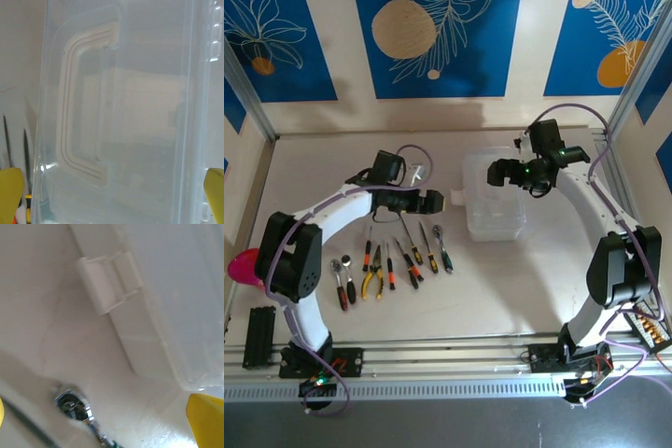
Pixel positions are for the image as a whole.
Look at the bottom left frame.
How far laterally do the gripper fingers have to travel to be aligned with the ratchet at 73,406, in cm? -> Left: 1.8 cm
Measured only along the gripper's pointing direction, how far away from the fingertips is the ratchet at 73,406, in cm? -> 5.7 cm
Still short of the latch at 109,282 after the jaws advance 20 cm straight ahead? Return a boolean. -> False
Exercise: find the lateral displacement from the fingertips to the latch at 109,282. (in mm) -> Right: 15 mm
